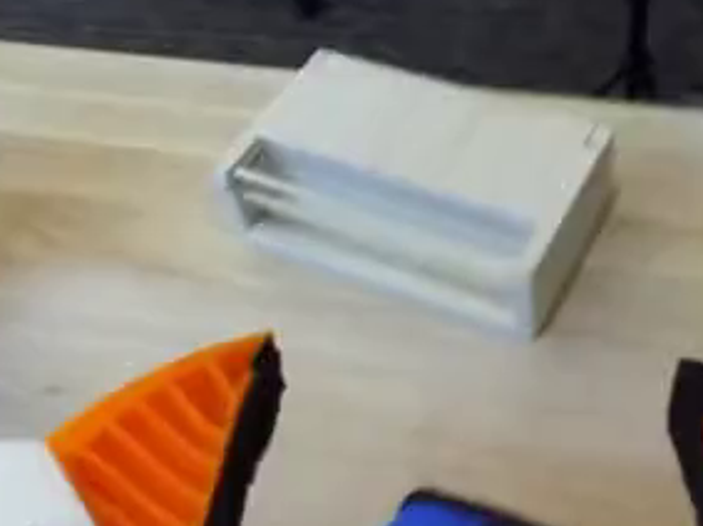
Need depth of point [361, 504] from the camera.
approximately 41.4 cm
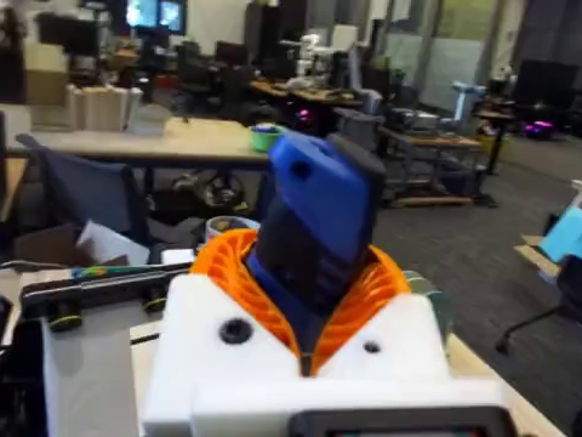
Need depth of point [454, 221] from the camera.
approximately 433.9 cm
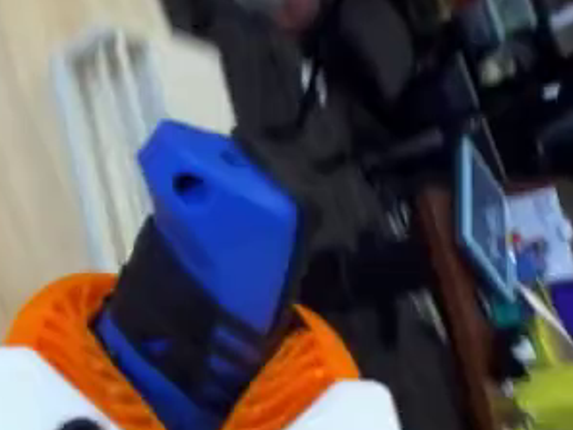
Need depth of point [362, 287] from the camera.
approximately 148.9 cm
